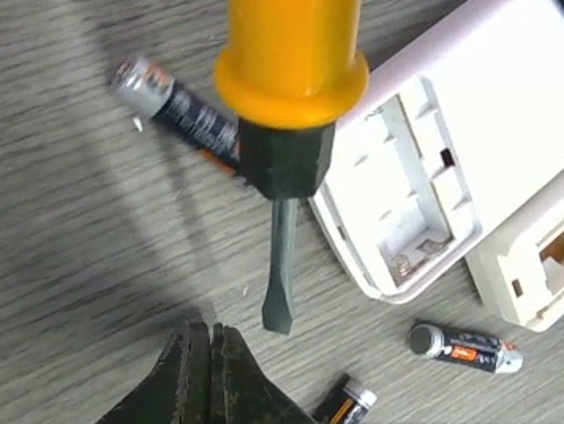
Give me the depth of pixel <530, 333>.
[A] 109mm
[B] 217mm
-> B
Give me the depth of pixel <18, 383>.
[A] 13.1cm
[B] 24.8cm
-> A
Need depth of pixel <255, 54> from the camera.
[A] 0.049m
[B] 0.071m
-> B
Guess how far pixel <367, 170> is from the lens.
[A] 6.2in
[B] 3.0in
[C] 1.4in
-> A
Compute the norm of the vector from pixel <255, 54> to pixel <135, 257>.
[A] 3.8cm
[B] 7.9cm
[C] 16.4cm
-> B
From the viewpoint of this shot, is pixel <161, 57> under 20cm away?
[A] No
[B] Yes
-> B
